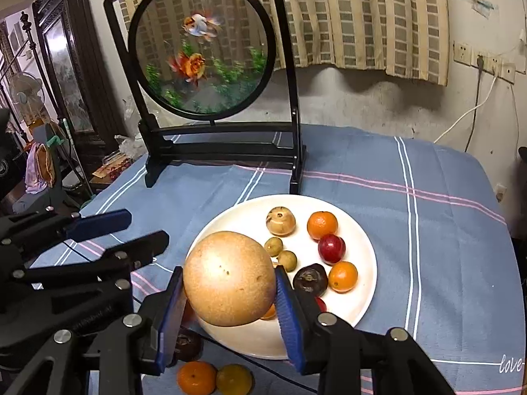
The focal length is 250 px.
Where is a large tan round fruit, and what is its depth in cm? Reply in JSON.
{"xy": [228, 275], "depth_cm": 10.0}
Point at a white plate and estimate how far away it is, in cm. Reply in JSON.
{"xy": [257, 338], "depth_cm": 25.9}
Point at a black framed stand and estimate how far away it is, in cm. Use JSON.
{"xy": [163, 151], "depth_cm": 58.4}
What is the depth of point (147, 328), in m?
0.073
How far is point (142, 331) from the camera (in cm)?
7.0
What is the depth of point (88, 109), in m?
1.324
